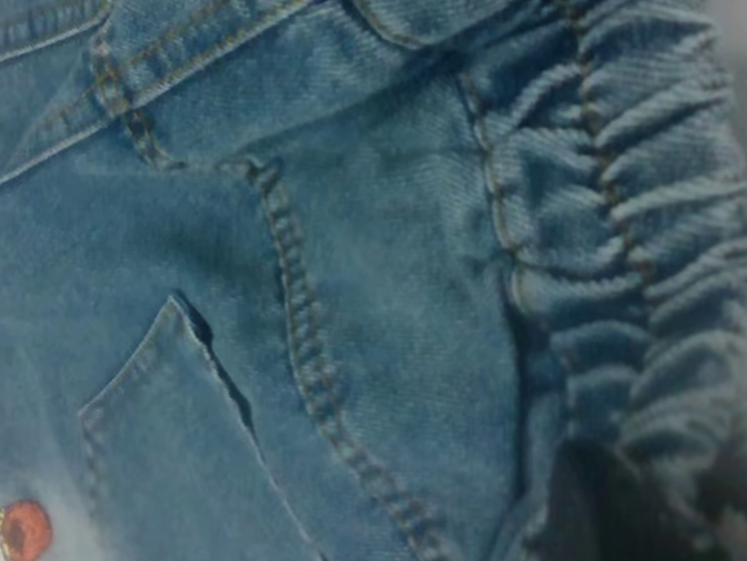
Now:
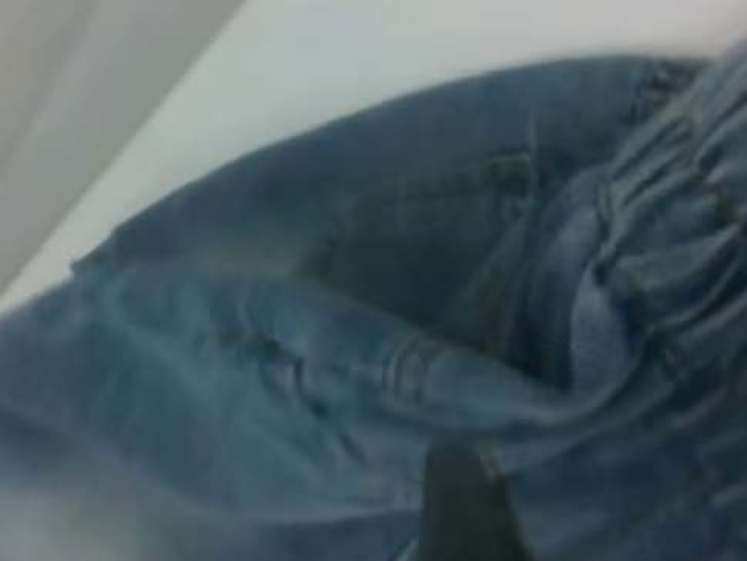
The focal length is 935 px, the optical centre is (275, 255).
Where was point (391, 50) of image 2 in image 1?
out of view
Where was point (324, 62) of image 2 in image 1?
out of view
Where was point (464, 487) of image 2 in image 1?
on the gripper
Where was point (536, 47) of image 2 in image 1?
out of view
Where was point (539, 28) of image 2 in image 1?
out of view
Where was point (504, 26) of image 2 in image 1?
out of view
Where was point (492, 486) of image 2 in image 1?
on the gripper
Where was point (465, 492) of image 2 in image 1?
on the gripper
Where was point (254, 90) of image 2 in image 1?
out of view
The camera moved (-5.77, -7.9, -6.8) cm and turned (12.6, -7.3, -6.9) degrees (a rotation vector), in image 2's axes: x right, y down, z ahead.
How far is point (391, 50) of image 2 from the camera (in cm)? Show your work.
Match in image 1: out of view, so can't triangulate
Depth by eye ≈ 33.7 cm
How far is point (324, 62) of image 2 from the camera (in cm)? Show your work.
Match in image 1: out of view, so can't triangulate
Depth by eye ≈ 37.2 cm
